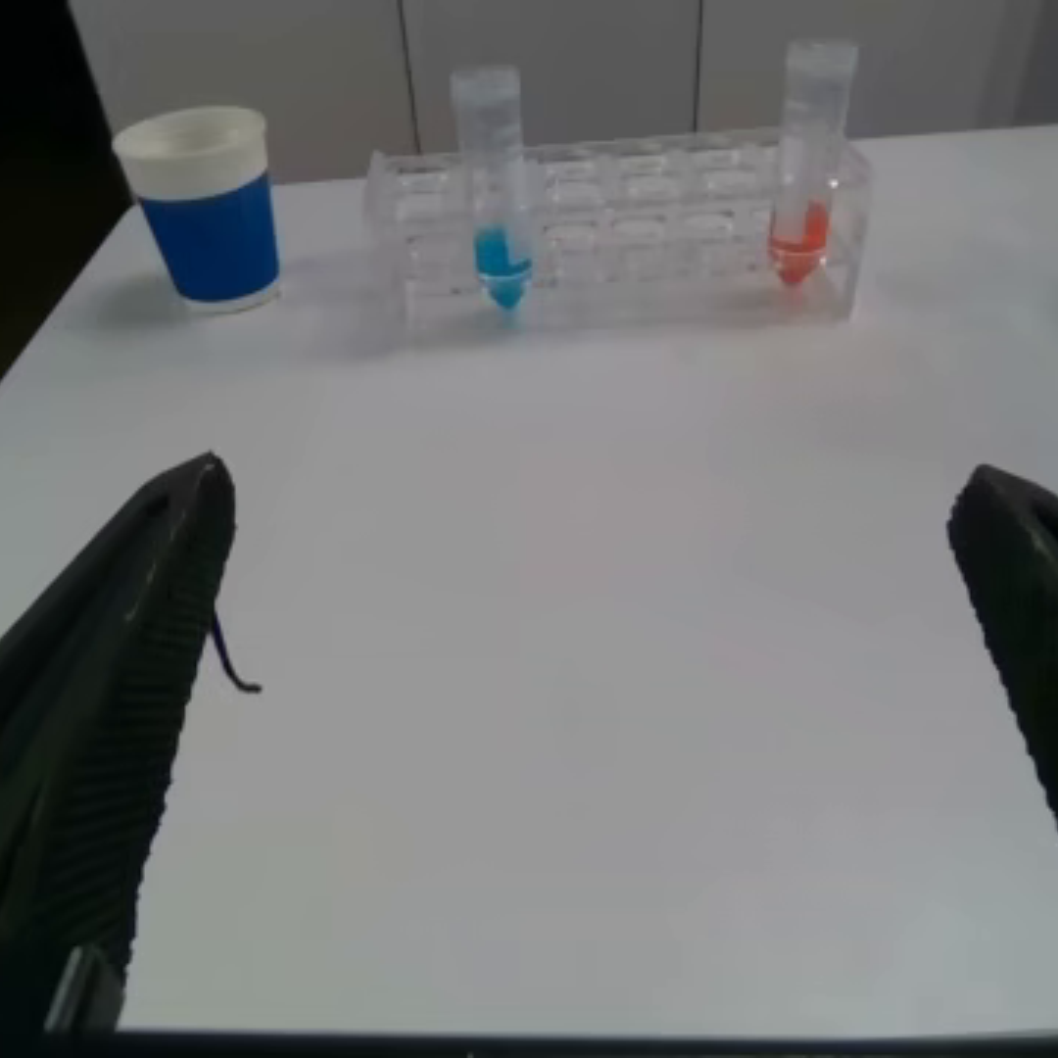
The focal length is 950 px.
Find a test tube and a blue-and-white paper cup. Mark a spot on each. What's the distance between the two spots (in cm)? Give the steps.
Test tube: pixel (483, 86), depth: about 43.7 cm
Blue-and-white paper cup: pixel (221, 265), depth: about 50.5 cm
Offset in the image plane: about 15.5 cm
Depth offset = 50.5 - 43.7 = 6.8 cm
Distance = sqrt(offset in the image plane^2 + depth offset^2) = sqrt(15.5^2 + 6.8^2) = 16.9 cm
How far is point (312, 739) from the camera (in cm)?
30.4
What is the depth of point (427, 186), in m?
0.50
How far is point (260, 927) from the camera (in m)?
0.26
